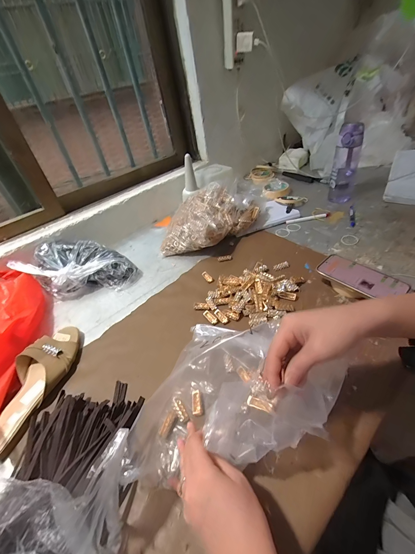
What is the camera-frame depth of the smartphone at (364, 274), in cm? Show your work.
Edges: (324, 260), (406, 293)
Physical size parallel to the image plane ≈ 17.8 cm
Size in pixels = √((406 - 324)² + (293 - 260)²) = 88 px
Focal length ≈ 250 px
Depth = focal length · physical size / size in pixels = 250 · 17.8 / 88 = 50.6 cm
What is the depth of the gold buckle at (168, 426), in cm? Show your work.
Edges: (174, 412), (161, 437)
Physical size parallel to the image plane ≈ 4.3 cm
Size in pixels = √((174 - 161)² + (437 - 412)²) = 28 px
Depth = focal length · physical size / size in pixels = 250 · 4.3 / 28 = 38.4 cm
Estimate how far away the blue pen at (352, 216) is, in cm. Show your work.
Edges: (351, 205), (353, 227)
Physical size parallel to the image plane ≈ 6.4 cm
Size in pixels = √((353 - 351)² + (227 - 205)²) = 22 px
Depth = focal length · physical size / size in pixels = 250 · 6.4 / 22 = 72.7 cm
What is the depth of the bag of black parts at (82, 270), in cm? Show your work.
Edges: (7, 263), (141, 275)
Physical size parallel to the image plane ≈ 35.2 cm
Size in pixels = √((141 - 7)² + (275 - 263)²) = 135 px
Depth = focal length · physical size / size in pixels = 250 · 35.2 / 135 = 65.2 cm
